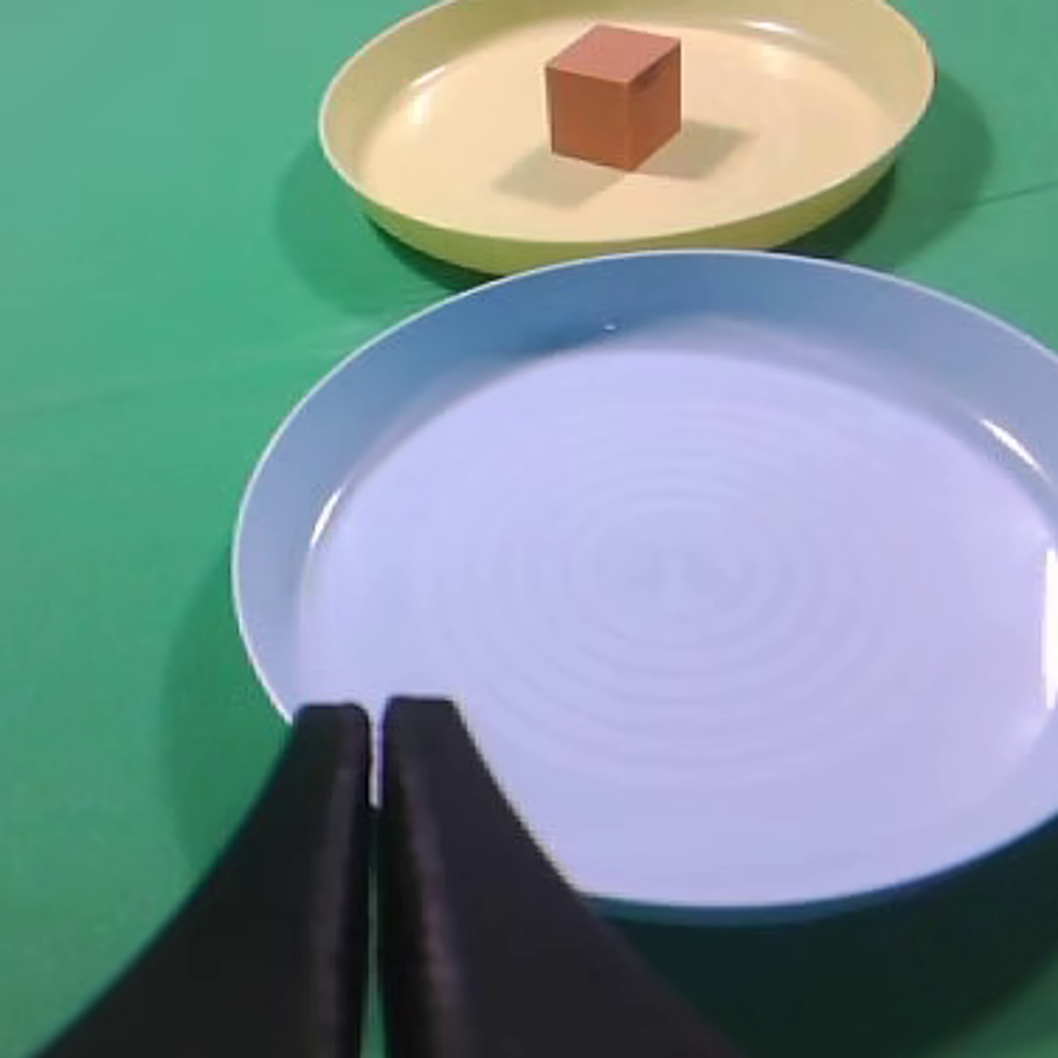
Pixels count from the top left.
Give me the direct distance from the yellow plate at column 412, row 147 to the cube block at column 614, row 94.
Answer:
0.078 meters
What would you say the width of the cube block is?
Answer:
0.043 meters
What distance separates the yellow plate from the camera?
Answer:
0.489 meters
